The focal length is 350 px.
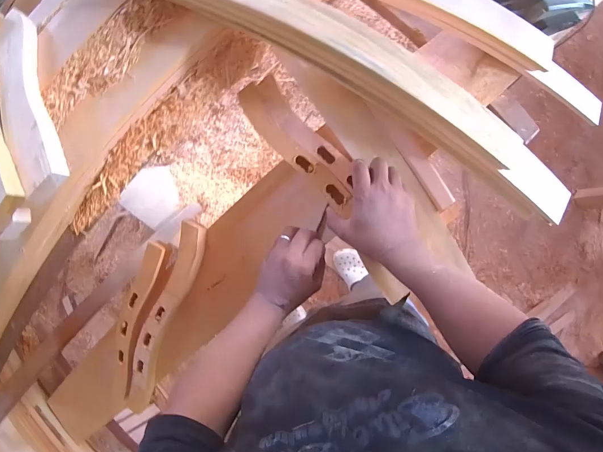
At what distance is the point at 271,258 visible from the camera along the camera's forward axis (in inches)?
19.74

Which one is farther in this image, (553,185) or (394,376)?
(553,185)

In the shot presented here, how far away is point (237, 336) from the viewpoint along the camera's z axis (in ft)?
1.408

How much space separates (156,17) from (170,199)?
79.2 cm

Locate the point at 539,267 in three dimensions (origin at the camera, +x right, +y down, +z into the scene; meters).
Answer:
(1.085, 0.185, 1.309)

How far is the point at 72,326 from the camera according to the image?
733 millimetres

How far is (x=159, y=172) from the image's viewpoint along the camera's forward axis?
1.256m

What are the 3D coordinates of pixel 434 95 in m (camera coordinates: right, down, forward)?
(0.181, -0.179, 0.427)

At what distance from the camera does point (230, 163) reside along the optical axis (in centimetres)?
132.0

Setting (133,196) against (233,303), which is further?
(133,196)

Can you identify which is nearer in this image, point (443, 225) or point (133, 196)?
point (443, 225)

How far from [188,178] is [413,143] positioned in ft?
3.286

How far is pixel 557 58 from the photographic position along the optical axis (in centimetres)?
116.4

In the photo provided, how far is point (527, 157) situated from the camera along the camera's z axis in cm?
45.5

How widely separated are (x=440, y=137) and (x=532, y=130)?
0.223 meters

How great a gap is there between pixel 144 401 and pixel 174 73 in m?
0.615

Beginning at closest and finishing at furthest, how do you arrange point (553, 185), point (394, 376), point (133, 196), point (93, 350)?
1. point (394, 376)
2. point (553, 185)
3. point (93, 350)
4. point (133, 196)

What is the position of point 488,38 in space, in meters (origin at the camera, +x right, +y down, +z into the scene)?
(0.301, -0.309, 0.444)

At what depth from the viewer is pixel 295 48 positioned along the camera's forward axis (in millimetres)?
446

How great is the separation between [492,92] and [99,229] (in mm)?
1711

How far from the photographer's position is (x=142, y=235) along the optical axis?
142.4cm

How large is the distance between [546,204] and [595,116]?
25.4 cm

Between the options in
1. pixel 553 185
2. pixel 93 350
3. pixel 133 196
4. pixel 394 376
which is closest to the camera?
pixel 394 376
